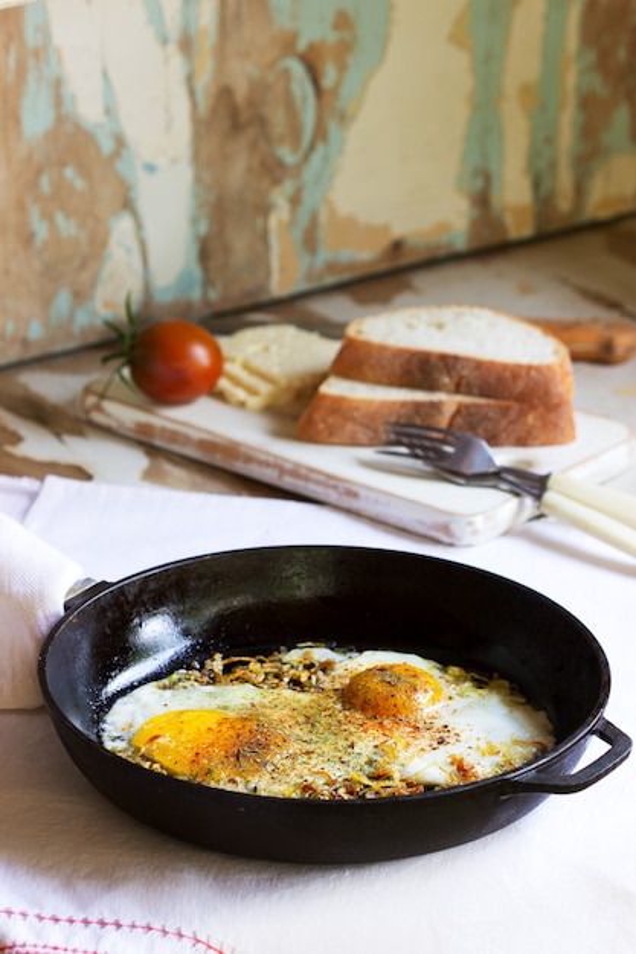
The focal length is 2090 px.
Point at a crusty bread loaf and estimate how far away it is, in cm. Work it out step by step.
Pixel: (429, 407)
Edges: (307, 410), (572, 422)
Size in pixels = sqrt((572 - 307)**2 + (422 - 410)**2) = 265 px
Actual size ~ 14.2 cm
Depth = focal length * actual size / size in pixels = 2090 * 14.2 / 265 = 112.0 cm
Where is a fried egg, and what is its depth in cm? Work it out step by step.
Pixel: (328, 726)
Edges: (102, 729), (548, 726)
Size in pixels = sqrt((548 - 102)**2 + (729 - 726)**2) = 446 px
Actual size ~ 17.2 cm
Depth = focal length * actual size / size in pixels = 2090 * 17.2 / 446 = 80.6 cm
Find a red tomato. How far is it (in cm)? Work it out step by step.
Pixel: (167, 358)
Edges: (104, 323), (218, 377)
Size in pixels = sqrt((218 - 104)**2 + (377 - 323)**2) = 126 px
Actual size ~ 7.0 cm
Depth = focal length * actual size / size in pixels = 2090 * 7.0 / 126 = 116.1 cm
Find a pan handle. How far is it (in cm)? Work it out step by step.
Pixel: (583, 773)
Edges: (511, 794), (630, 739)
Size in pixels = sqrt((630 - 511)**2 + (794 - 739)**2) = 131 px
Actual size ~ 4.6 cm
Depth = focal length * actual size / size in pixels = 2090 * 4.6 / 131 = 73.4 cm
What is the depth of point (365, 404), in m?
1.12
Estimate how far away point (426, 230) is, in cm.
155.0
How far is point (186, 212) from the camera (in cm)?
137.1
